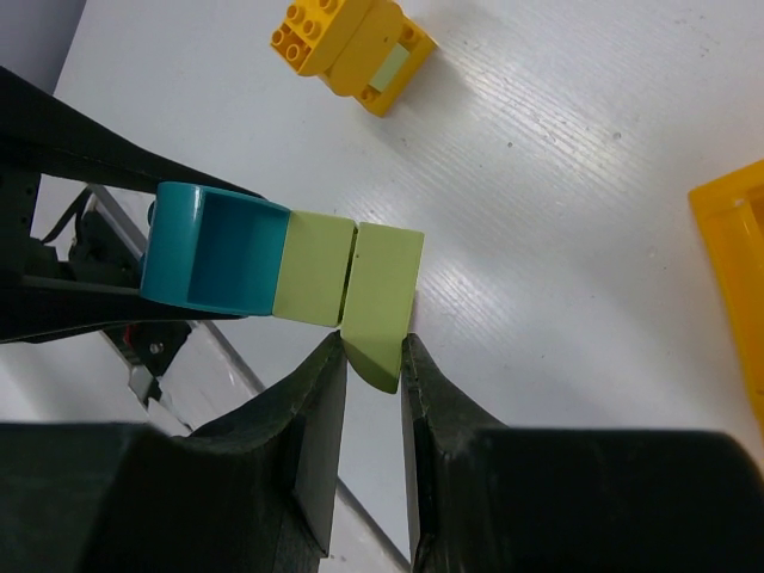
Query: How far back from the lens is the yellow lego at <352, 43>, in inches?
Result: 10.7
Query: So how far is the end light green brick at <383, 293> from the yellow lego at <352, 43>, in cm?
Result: 20.0
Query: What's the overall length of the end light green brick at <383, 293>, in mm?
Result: 43
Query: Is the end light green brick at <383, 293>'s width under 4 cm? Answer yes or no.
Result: yes
